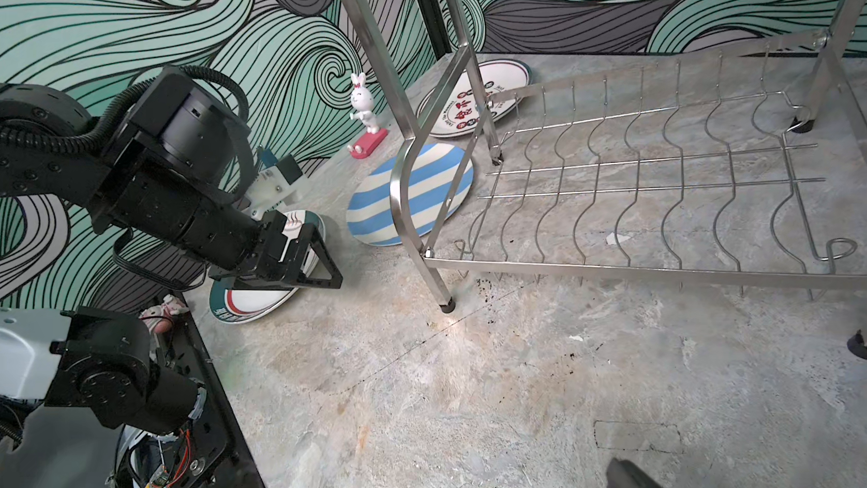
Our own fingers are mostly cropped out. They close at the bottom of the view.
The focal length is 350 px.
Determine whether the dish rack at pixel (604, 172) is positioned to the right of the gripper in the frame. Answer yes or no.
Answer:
yes
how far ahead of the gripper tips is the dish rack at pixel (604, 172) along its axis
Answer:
0.352 meters
